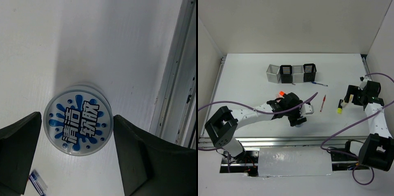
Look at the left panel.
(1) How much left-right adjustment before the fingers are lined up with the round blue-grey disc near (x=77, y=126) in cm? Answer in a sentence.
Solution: Lining my fingers up with the round blue-grey disc near (x=77, y=126) takes a sideways move of 0.2 cm to the right.
